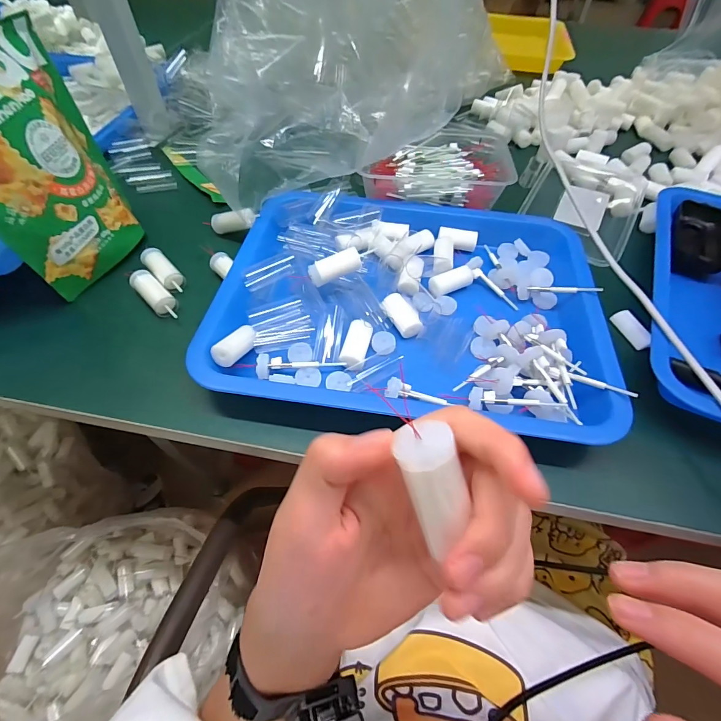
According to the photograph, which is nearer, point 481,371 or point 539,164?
point 481,371

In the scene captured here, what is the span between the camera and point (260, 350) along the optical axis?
30.8 cm

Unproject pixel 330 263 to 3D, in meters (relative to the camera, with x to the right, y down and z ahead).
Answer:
(-0.027, -0.087, 0.339)

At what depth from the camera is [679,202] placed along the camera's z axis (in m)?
0.42

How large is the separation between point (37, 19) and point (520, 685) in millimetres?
1238

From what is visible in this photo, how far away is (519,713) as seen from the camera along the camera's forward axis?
0.955 feet

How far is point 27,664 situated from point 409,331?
2.280ft

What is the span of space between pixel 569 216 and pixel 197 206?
437 millimetres

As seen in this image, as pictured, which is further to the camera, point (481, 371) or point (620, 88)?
point (620, 88)

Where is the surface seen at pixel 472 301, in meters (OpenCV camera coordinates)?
(0.107, -0.057, 0.362)

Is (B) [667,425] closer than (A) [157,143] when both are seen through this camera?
Yes

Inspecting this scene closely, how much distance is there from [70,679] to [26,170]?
24.51 inches

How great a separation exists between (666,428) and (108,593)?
0.73m

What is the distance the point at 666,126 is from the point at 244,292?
2.277 feet

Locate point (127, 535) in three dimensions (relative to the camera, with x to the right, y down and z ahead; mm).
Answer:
(-363, 272, 586)

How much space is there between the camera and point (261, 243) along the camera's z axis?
0.37 m

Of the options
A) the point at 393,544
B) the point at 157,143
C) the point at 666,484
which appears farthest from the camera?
the point at 157,143

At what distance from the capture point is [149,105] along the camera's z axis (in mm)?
518

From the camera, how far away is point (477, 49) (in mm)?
546

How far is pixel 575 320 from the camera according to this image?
33.5 centimetres

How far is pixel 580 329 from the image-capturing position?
325 millimetres

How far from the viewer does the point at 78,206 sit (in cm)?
34.1

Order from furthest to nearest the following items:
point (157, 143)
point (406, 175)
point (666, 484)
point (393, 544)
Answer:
point (157, 143), point (406, 175), point (666, 484), point (393, 544)
